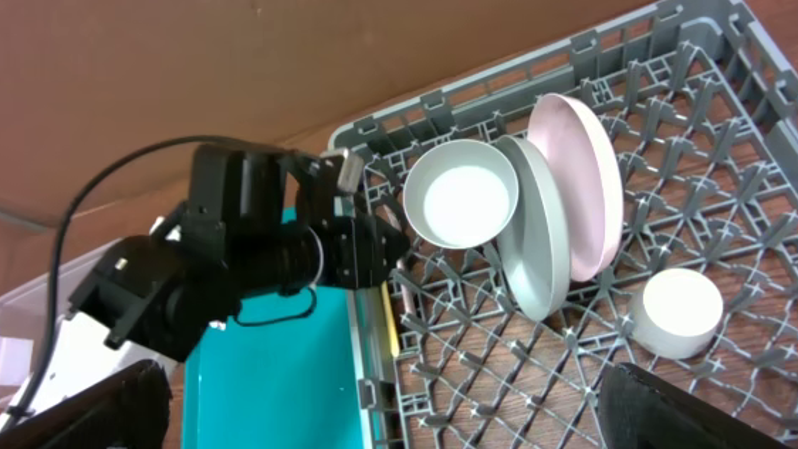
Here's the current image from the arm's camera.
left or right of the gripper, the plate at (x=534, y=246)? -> Right
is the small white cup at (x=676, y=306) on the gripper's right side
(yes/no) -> Yes
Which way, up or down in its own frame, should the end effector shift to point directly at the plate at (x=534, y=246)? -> Down
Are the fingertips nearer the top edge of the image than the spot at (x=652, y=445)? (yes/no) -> Yes
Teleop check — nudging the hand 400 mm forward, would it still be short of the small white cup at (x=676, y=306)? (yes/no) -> No
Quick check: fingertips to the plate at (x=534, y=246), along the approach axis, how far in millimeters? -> 349 mm
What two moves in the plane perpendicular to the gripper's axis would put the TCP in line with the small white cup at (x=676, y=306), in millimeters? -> Right 243 mm, down 156 mm
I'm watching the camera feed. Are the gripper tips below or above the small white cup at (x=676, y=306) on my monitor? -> Below
